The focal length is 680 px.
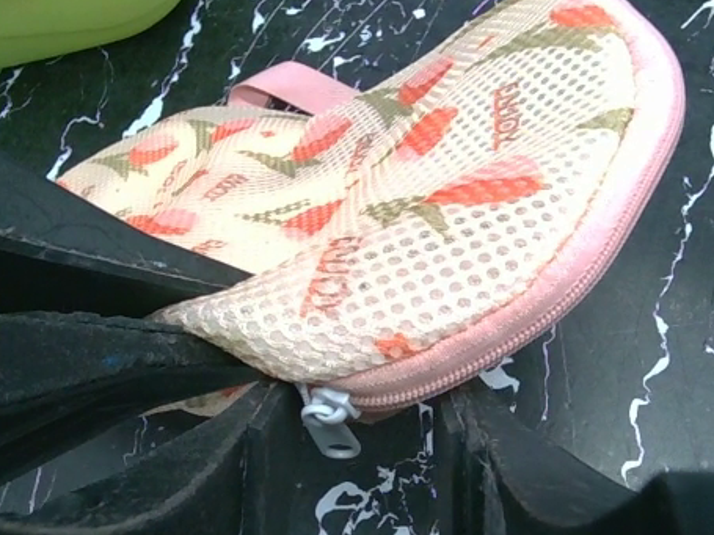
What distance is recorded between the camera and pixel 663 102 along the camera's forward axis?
0.458ft

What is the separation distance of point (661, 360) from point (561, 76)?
5.92 inches

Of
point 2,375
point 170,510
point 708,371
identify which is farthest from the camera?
point 708,371

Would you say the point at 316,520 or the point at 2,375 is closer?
the point at 2,375

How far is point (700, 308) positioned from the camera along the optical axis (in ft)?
0.86

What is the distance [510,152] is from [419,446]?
157 millimetres

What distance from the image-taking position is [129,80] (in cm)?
39.1

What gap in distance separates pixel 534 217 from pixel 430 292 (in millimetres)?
24

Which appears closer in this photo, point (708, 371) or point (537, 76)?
point (537, 76)

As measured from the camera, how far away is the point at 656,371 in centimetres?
25.6

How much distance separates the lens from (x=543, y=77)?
0.15m

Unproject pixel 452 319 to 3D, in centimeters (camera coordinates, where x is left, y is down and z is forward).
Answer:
(-1.7, 0.9, 12.1)

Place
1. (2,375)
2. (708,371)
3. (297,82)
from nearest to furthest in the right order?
(2,375)
(708,371)
(297,82)

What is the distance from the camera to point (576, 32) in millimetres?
159

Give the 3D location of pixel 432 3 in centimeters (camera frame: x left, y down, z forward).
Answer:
(-4.0, -13.7, 35.9)

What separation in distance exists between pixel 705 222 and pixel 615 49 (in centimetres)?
15.5

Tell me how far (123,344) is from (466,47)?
123 millimetres

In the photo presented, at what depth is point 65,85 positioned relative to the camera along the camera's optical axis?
403 millimetres

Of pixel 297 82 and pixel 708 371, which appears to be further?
pixel 297 82

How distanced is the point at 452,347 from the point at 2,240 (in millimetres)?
74

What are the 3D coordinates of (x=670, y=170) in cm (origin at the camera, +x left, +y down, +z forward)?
(-13.6, -4.2, 28.8)

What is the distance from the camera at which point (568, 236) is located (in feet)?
0.41

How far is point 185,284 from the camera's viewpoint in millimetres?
134
